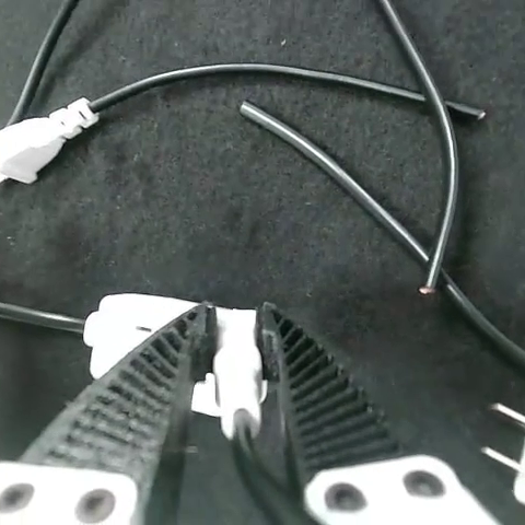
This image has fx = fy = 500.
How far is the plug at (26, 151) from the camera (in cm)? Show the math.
True span ≈ 2.1 cm
Endpoints: (17, 122), (36, 179)
Span in pixels = √((36 - 17)² + (179 - 122)²) = 60 px
Depth = focal length × true span / span in pixels = 500 × 2.1 / 60 = 17.5 cm
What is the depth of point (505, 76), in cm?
14.2
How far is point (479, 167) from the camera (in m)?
0.143
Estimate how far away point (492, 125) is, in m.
0.143
